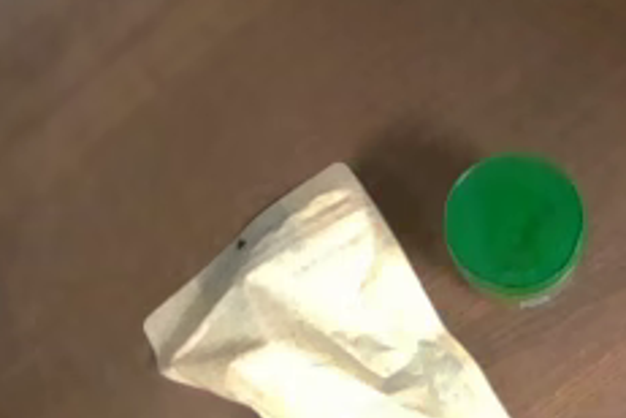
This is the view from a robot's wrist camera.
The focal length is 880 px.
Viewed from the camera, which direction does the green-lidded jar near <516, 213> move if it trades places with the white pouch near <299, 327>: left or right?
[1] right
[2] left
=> 2
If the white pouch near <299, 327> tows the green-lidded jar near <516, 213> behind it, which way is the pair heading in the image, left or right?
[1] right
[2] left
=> 2
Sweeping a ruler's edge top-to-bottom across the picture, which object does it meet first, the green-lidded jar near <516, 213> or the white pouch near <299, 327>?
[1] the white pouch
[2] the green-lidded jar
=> 2
